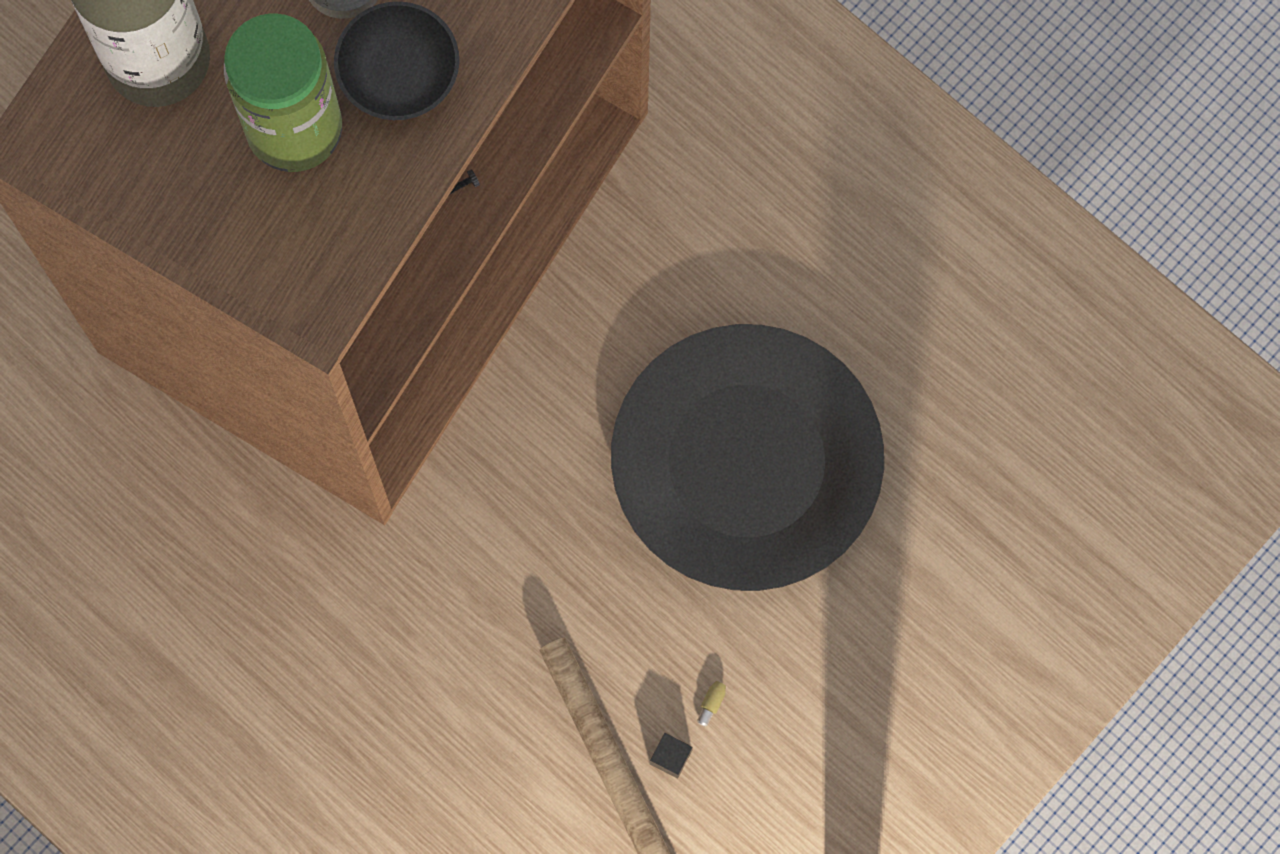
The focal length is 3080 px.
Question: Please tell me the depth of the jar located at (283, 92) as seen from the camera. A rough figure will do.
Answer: 2.0 m

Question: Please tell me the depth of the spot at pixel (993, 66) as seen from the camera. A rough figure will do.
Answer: 3.4 m

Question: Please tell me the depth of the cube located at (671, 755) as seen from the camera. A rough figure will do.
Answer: 2.6 m

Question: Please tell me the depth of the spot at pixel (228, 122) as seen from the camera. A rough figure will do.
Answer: 2.2 m

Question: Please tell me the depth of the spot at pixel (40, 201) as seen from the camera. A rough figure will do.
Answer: 2.2 m

